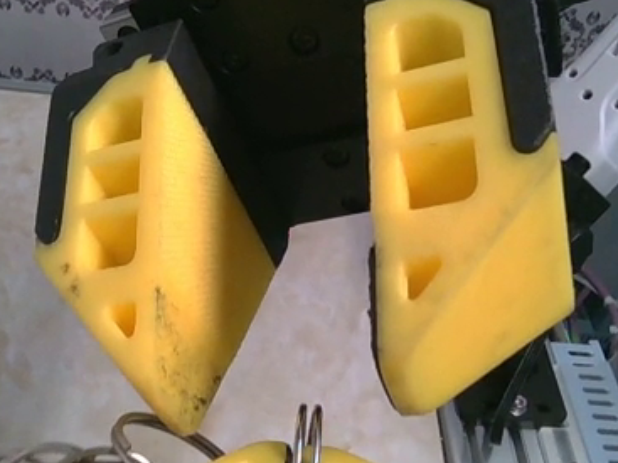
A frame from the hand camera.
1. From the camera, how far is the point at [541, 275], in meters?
~0.090m.
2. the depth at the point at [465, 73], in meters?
~0.096m.
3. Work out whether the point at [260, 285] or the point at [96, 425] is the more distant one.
The point at [96, 425].
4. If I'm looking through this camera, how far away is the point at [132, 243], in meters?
~0.112m.
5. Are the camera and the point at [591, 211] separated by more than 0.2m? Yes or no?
Yes.
